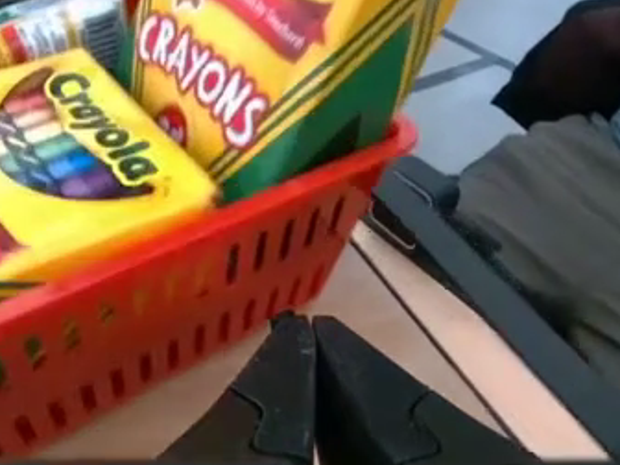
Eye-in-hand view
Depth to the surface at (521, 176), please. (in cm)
75.0 cm
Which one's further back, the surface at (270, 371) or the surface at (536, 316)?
the surface at (536, 316)
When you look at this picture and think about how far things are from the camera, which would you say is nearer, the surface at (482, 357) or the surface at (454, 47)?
the surface at (482, 357)
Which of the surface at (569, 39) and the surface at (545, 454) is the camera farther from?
the surface at (569, 39)
